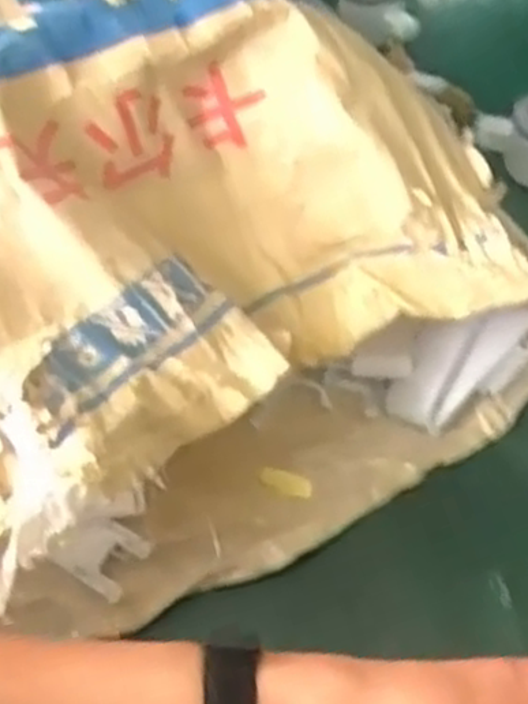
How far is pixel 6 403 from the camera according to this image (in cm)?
51.3

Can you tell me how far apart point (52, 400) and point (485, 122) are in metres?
0.49

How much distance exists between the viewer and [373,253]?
60.8cm

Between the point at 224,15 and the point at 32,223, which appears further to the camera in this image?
the point at 224,15

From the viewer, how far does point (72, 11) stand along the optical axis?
57.8 centimetres

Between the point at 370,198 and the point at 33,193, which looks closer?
the point at 33,193

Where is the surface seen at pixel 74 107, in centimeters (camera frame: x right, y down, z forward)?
(-10.7, -13.8, 56.0)

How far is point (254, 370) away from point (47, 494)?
130mm

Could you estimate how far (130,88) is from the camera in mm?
570

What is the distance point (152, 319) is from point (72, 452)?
3.57 inches

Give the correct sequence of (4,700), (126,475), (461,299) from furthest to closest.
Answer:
(461,299)
(126,475)
(4,700)

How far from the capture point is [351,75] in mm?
588

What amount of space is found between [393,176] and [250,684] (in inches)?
12.41

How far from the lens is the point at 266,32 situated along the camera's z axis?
1.943 ft

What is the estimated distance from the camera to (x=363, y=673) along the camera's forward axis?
0.38 meters

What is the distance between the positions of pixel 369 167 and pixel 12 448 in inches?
10.13

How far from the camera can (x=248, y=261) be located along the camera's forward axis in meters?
0.60

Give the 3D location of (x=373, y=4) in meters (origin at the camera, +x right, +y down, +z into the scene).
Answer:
(0.100, -0.319, 0.933)

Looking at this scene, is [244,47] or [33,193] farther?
[244,47]

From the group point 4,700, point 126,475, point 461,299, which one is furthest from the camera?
point 461,299

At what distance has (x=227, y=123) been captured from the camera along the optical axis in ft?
1.96

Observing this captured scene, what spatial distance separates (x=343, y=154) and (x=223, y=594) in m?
0.26

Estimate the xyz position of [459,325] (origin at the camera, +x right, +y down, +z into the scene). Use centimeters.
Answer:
(12.2, -1.6, 63.1)
